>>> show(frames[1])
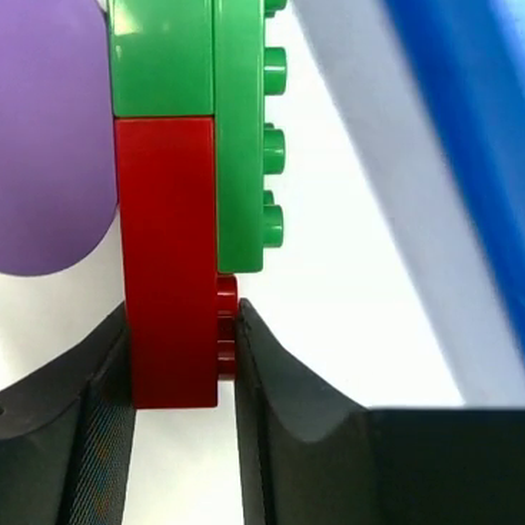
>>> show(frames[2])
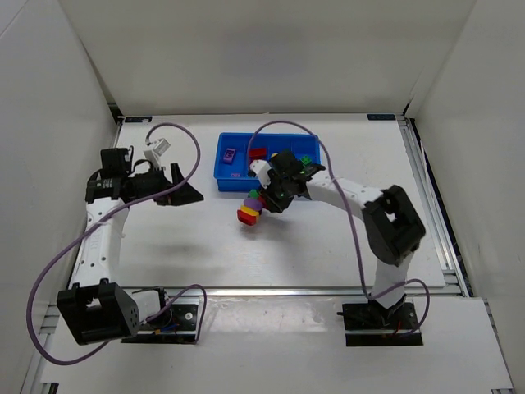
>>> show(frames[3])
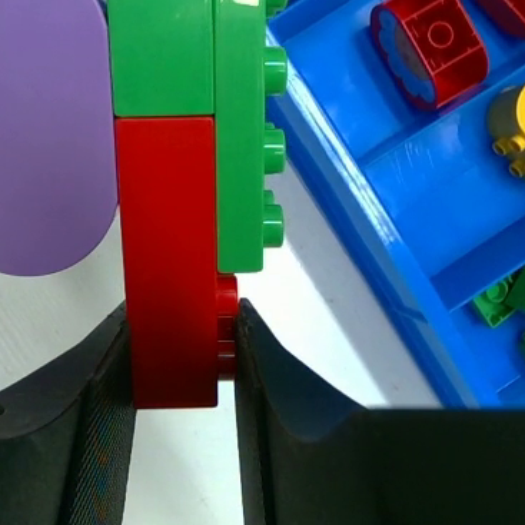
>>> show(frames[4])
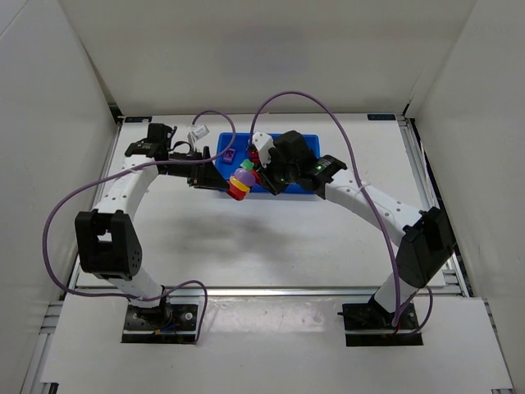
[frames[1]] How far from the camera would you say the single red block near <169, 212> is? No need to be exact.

4 inches

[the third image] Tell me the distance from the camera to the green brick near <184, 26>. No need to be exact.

4 inches

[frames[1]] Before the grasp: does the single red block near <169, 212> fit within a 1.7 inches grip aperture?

yes

